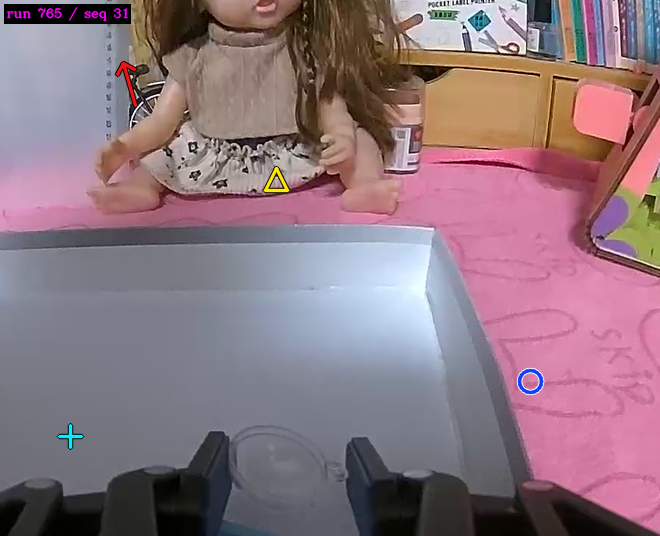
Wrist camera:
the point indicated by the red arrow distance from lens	0.377m.
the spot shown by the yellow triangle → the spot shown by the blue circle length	0.228m.
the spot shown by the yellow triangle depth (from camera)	0.377m.
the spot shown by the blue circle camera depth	0.216m.
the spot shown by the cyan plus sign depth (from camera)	0.181m.
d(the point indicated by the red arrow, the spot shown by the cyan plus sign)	0.300m.
